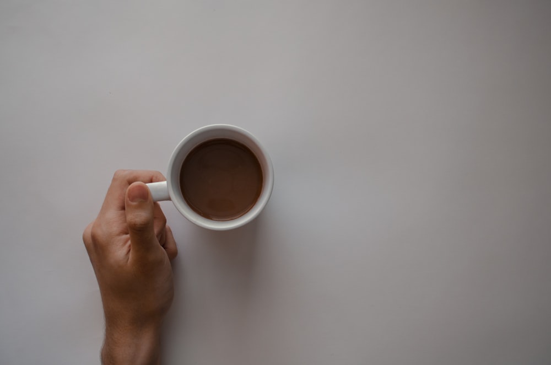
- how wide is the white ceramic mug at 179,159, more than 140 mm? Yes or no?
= no
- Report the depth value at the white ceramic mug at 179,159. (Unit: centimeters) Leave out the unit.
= 35.8
